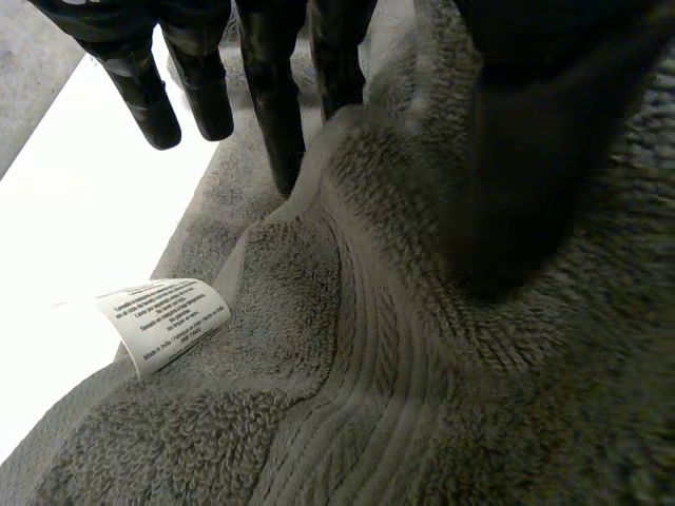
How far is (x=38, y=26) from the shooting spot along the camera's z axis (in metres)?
0.555

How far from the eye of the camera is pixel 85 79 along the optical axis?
1.778 feet

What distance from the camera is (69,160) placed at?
440 millimetres

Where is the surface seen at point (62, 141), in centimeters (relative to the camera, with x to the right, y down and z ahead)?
(-31.9, -13.3, 47.5)

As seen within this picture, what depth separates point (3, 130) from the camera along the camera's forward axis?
0.522 meters

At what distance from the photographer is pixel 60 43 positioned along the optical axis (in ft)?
1.893

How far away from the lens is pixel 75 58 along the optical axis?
592 millimetres

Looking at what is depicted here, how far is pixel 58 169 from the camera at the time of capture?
0.443 m

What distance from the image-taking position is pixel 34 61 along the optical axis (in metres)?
0.551

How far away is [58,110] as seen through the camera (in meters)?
0.539

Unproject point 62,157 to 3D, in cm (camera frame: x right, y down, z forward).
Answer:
(-30.4, -10.9, 45.2)
